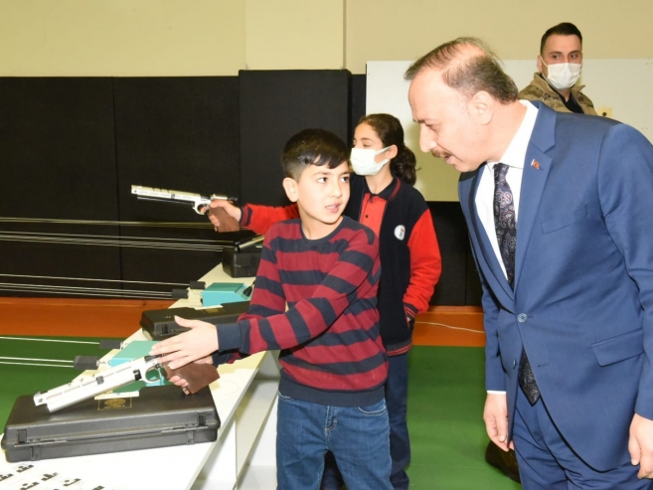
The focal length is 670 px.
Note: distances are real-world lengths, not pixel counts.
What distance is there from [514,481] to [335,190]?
1760mm

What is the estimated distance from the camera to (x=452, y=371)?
429 cm

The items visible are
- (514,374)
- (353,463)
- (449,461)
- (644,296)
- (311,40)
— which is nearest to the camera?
(644,296)

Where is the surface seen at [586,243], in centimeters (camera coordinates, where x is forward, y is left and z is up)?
(133, -52, 0)

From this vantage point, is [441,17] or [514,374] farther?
[441,17]

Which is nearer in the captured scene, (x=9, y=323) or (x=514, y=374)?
(x=514, y=374)

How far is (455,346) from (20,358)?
9.48 feet

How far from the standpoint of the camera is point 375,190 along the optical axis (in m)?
2.79

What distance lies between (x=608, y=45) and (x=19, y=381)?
500 cm

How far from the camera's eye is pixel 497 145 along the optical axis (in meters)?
1.42

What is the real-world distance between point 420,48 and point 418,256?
128 inches

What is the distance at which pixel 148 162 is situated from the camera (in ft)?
18.6

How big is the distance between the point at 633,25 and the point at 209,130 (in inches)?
140

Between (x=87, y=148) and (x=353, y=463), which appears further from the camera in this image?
(x=87, y=148)

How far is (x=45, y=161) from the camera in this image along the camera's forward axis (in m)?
5.78

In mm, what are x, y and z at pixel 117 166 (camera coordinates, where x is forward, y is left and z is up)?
(5713, 1798, 677)

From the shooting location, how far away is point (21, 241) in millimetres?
5935

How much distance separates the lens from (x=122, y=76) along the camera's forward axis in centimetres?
572

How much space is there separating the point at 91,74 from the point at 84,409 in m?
4.86

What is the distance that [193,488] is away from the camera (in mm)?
2316

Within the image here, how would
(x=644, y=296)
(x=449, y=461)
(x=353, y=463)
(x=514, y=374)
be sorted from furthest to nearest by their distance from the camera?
(x=449, y=461) > (x=353, y=463) > (x=514, y=374) > (x=644, y=296)

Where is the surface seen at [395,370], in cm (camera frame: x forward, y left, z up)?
(268, -28, -50)

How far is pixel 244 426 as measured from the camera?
285 cm
